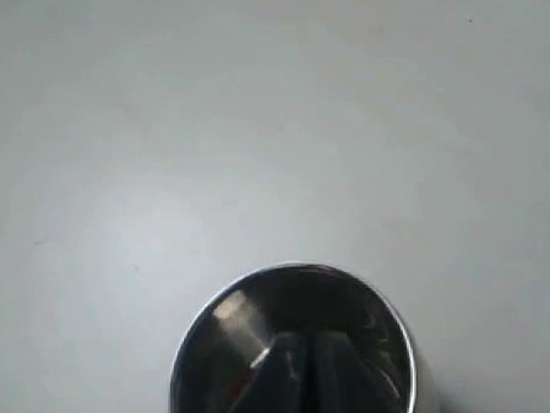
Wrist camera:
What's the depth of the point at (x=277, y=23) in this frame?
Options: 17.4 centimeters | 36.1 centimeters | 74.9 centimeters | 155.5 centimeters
36.1 centimeters

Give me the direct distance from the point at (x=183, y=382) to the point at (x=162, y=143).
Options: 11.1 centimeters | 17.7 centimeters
17.7 centimeters

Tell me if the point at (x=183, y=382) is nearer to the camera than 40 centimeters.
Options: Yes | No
Yes

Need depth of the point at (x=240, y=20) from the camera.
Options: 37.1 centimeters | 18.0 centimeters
37.1 centimeters

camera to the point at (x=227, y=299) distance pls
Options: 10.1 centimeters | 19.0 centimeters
19.0 centimeters

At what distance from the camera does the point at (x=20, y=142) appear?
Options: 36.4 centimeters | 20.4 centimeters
36.4 centimeters

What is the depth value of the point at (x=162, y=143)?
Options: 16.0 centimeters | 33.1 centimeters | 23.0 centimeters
33.1 centimeters

